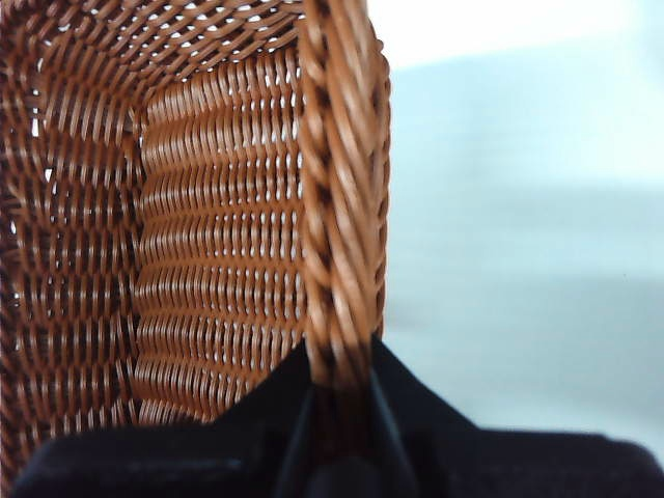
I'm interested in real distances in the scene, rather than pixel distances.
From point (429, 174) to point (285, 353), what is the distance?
16.7 centimetres

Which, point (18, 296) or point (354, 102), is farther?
point (18, 296)

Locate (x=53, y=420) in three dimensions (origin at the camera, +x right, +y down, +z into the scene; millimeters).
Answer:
(-140, 85, 230)

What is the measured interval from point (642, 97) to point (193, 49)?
0.790 feet

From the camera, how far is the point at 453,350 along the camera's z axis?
268 mm

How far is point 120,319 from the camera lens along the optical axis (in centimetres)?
25.5

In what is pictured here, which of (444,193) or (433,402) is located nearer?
(433,402)

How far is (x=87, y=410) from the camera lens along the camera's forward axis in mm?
241

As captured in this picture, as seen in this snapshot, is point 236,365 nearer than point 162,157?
Yes

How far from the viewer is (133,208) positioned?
0.855ft

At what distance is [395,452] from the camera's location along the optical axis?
78mm

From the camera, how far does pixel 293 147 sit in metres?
0.196

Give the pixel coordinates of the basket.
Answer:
[342,186]

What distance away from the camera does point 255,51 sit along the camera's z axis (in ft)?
0.687

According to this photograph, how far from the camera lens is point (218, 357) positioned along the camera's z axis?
0.215 meters

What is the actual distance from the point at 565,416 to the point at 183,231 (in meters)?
0.213

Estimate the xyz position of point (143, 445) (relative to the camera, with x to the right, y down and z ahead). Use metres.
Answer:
(-0.023, 0.023, 0.056)
